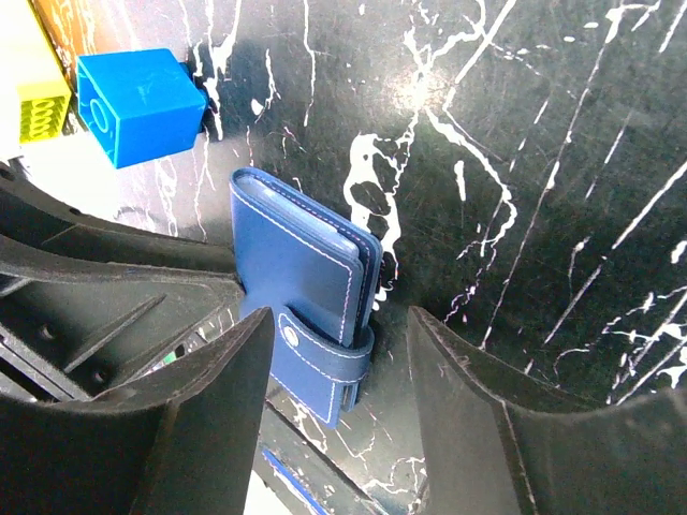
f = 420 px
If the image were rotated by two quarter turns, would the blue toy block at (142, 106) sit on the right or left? right
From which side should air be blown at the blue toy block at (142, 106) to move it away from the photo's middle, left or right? right
